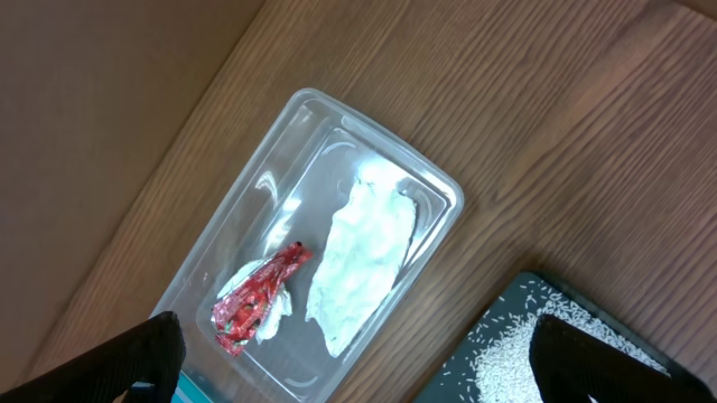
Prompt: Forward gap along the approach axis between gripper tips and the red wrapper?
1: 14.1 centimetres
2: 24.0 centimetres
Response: 2

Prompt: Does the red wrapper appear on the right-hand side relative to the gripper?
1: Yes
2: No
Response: 2

